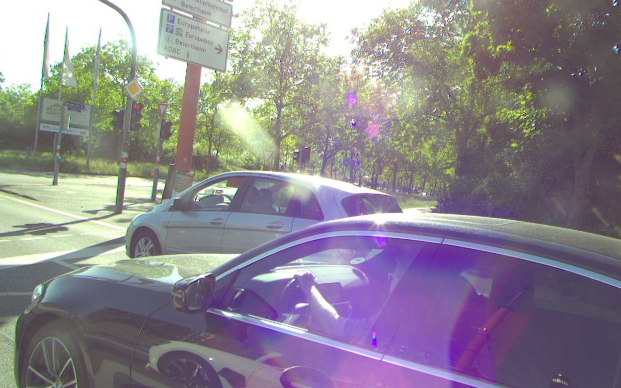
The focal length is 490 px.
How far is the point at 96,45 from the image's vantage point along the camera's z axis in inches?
1626

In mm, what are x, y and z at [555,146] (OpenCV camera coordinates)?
(6535, -1206, 12503)

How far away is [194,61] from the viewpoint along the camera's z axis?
13444 millimetres

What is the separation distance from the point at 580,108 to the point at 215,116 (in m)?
50.4

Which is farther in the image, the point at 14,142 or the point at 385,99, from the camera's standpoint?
the point at 14,142

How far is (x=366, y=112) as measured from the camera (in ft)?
103

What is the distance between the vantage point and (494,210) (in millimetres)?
14932

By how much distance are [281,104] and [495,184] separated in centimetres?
2311

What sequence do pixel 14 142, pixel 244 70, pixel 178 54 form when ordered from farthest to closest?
pixel 14 142
pixel 244 70
pixel 178 54

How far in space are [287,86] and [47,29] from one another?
16.4 m

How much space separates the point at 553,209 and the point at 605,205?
154 cm

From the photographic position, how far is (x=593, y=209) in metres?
14.4

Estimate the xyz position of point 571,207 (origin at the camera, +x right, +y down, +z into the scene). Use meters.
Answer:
(7.61, 0.38, 13.67)

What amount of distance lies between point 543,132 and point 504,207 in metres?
3.18

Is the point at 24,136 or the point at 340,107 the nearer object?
the point at 340,107

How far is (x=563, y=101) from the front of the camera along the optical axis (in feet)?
36.9

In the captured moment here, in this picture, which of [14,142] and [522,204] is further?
[14,142]

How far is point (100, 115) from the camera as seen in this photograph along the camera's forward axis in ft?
136

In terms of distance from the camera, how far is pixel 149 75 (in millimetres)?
41119

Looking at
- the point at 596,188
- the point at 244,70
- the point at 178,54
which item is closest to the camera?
the point at 178,54

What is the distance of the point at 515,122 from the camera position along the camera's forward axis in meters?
14.6

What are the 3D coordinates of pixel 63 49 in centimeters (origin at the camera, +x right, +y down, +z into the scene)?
(-1793, -1015, 3769)

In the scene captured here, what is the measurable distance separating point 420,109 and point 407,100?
5.22m
